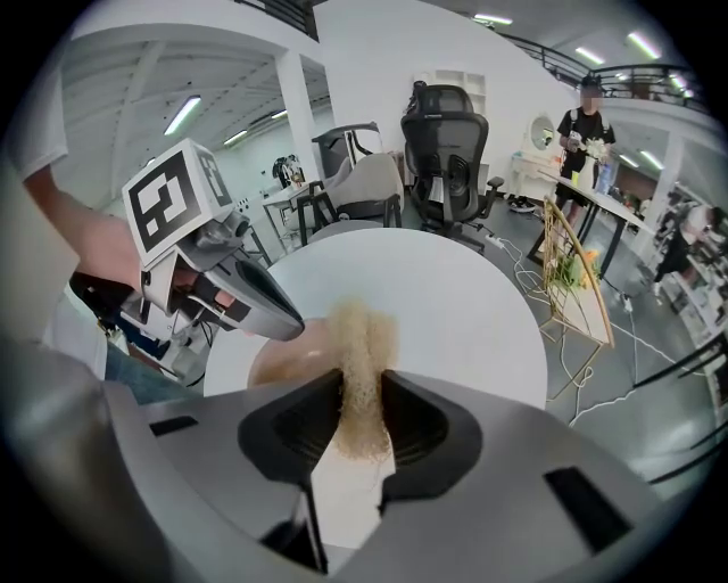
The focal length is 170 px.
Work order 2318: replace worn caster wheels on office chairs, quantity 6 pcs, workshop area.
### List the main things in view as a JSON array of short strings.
["round white table", "gripper jaws", "tan fibrous bundle", "hand-held device with a black and white marker cube", "black office chair", "grey chair", "person in dark clothes", "white shelf", "mirror", "cables", "ceiling lights"]

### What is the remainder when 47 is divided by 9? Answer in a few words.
The remainder is 2

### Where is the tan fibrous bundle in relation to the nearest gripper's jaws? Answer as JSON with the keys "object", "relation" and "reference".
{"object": "tan fibrous bundle", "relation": "between", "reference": "gripper jaws"}

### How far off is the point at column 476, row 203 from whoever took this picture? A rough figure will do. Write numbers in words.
eighty-seven centimetres

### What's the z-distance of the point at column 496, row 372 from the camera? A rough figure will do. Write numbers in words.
fifteen centimetres

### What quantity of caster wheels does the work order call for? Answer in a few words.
6 pcs

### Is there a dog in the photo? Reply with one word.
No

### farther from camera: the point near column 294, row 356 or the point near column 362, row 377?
the point near column 294, row 356

